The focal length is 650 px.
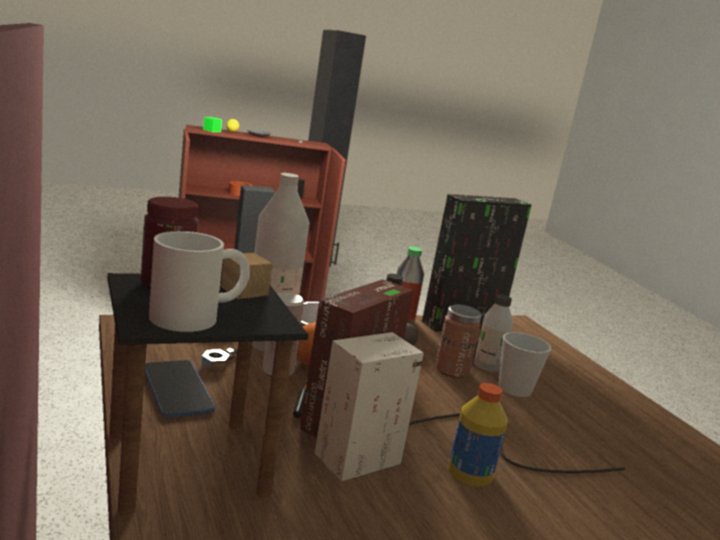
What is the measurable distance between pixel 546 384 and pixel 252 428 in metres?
0.581

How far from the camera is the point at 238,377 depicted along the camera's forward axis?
2.906 ft

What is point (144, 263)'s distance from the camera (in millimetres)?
755

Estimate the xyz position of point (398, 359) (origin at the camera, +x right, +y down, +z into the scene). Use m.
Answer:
(0.048, 0.113, 0.820)

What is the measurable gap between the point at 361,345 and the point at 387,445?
143 millimetres

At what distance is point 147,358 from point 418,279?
0.565m

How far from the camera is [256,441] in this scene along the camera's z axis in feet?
2.925

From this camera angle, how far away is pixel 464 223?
1315 millimetres

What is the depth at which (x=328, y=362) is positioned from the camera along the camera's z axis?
0.885 metres

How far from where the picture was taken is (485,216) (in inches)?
52.59

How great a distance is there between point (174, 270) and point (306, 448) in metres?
0.362

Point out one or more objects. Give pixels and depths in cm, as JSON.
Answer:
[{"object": "mug", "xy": [190, 280], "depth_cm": 65.5}, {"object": "phone", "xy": [178, 389], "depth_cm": 97.3}, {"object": "cube", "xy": [256, 275], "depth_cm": 78.6}, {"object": "bottle", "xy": [494, 334], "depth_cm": 121.2}]

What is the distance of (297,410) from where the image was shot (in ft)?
3.150

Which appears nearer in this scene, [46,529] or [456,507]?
[456,507]

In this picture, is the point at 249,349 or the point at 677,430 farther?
the point at 677,430

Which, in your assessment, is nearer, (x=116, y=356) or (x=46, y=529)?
(x=116, y=356)

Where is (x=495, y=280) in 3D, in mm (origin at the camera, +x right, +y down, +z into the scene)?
(293, 23, 1409)

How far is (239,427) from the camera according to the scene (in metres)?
0.911
